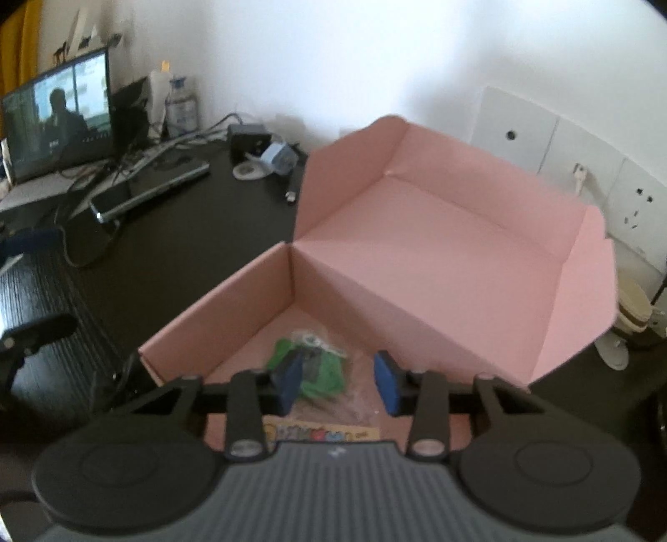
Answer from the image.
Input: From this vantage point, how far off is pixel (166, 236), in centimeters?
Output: 28.8 cm, roughly.
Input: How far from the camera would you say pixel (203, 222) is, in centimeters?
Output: 30.6 cm.
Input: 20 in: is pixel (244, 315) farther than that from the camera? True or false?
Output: false
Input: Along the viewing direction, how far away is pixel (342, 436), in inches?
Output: Depth: 6.4 in.
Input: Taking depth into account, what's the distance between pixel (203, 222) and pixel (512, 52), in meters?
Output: Somewhere around 0.380 m.
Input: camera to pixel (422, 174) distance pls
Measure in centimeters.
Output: Around 23.8 cm.
